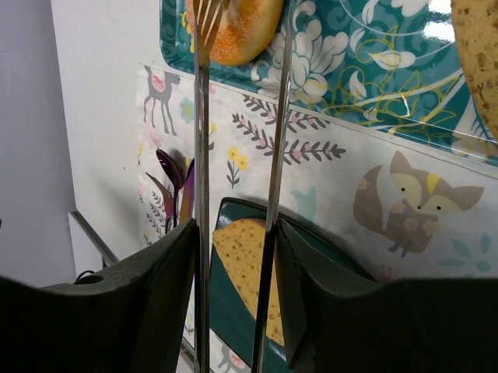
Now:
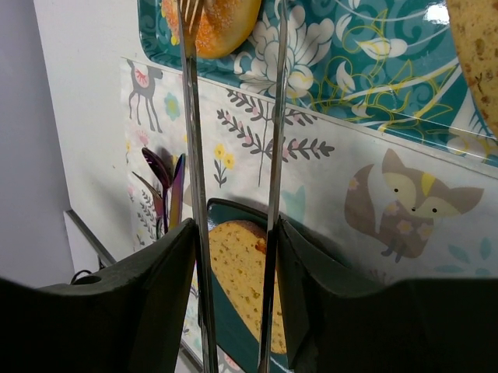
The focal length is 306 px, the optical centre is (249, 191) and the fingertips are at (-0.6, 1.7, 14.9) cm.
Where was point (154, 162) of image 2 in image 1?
[167, 164]
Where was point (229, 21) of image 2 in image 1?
[251, 32]
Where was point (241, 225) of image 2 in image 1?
[255, 222]
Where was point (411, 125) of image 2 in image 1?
[418, 129]
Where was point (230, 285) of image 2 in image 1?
[241, 281]
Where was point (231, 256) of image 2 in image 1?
[244, 251]
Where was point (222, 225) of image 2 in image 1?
[236, 222]
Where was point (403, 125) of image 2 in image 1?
[411, 129]
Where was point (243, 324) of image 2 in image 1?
[253, 319]
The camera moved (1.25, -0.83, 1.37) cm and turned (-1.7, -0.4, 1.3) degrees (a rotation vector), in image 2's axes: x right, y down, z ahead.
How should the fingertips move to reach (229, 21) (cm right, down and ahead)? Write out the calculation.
In image 1: (251, 32)
Lens distortion: small
With the camera's turn undone = (251, 32) rotated by (1.7, 0.4, -1.3) degrees = (249, 20)
Parallax in x = 249 - 229 = 20 px
Pixels from centre = 249 - 249 = 0 px
Depth = (focal length · move right - pixels from centre · move ahead) / parallax = (306 · 1.25 - 0 · 1.37) / 20 = (382.5 - 0) / 20 = 382.5 / 20 = 19.1 cm
Right of the camera = (x - centre x) · depth / focal length = (229 - 249) · 19.1 / 306 = -1.2 cm
Down from the camera = (y - centre y) · depth / focal length = (21 - 191) · 19.1 / 306 = -10.6 cm
From the fingertips = (right, down, depth) - fingertips = (-1.2, -10.6, 19.1) - (-0.6, 1.7, 14.9) = (-0.6, -12.3, 4.2) cm
Would closing now pinch that exact spot? no
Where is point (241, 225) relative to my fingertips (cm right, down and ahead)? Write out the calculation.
In image 1: (255, 222)
Lens distortion: small
With the camera's turn undone = (255, 222) rotated by (1.7, 0.4, -1.3) degrees = (258, 213)
Parallax in x = 258 - 241 = 17 px
Pixels from centre = 258 - 249 = 9 px
Depth = (focal length · move right - pixels from centre · move ahead) / parallax = (306 · 1.25 - 9 · 1.37) / 17 = (382.5 - 12.33) / 17 = 370.17 / 17 = 21.8 cm
Right of the camera = (x - centre x) · depth / focal length = (241 - 249) · 21.8 / 306 = -0.6 cm
Down from the camera = (y - centre y) · depth / focal length = (225 - 191) · 21.8 / 306 = 2.4 cm
From the fingertips = (right, down, depth) - fingertips = (-0.6, 2.4, 21.8) - (-0.6, 1.7, 14.9) = (0.0, 0.7, 6.9) cm
Would closing now pinch that exact spot? no
